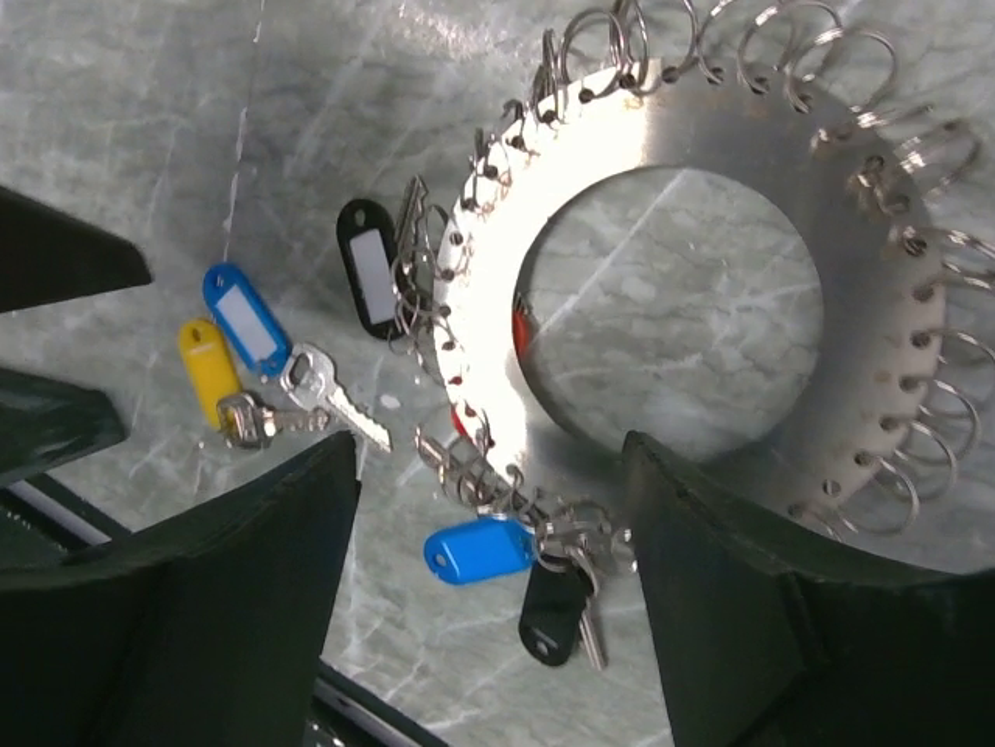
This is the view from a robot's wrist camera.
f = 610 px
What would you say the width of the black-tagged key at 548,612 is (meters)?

0.022

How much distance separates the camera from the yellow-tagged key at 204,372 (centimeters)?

24.8

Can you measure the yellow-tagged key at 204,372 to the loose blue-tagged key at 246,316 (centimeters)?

3.5

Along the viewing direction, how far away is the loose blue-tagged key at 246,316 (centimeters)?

23.3

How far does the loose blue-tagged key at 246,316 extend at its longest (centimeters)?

4.9

